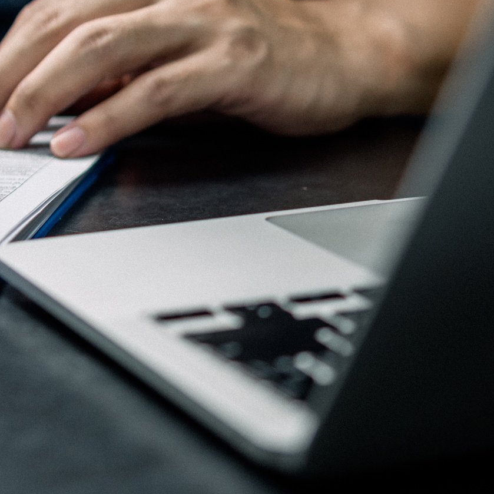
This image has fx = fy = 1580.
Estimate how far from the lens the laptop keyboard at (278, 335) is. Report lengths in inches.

20.0

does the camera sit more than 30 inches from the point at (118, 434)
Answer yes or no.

no

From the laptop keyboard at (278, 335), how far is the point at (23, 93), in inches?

11.4

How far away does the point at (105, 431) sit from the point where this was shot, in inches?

19.4

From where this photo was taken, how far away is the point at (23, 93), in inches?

30.2

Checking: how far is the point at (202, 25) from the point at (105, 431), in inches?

13.4

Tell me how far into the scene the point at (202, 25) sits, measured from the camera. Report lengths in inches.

31.5

